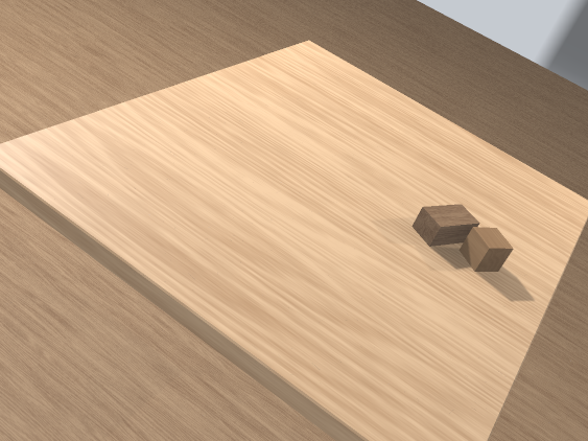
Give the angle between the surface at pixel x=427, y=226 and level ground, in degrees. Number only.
90
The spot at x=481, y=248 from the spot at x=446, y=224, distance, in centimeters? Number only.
6.3
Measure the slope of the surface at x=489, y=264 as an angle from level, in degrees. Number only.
90
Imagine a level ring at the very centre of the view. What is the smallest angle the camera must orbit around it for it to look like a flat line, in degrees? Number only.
34
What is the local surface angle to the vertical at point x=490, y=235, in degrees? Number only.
90
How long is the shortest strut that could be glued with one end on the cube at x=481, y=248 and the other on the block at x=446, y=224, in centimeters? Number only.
1.4
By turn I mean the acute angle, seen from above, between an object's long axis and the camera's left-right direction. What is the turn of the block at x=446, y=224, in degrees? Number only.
29
